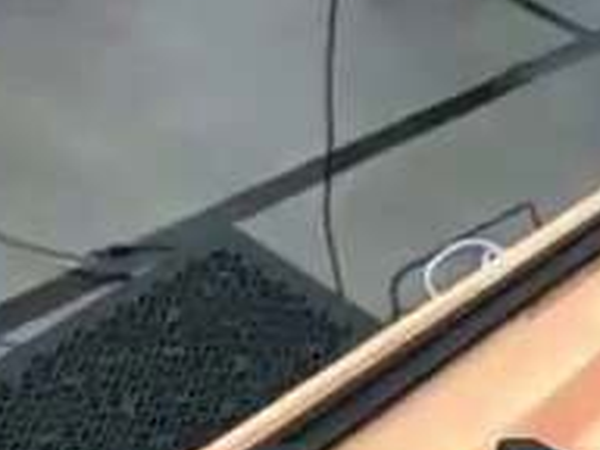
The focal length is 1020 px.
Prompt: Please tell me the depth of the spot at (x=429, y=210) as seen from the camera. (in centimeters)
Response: 225.4 cm

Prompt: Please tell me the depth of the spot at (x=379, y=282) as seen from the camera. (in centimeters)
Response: 203.5 cm

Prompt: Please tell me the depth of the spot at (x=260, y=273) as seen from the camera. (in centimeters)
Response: 111.0 cm

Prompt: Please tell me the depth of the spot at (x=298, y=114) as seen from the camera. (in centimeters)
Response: 249.8 cm

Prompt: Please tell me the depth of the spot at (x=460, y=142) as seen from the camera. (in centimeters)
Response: 250.4 cm

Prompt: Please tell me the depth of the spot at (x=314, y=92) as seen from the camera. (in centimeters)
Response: 258.8 cm

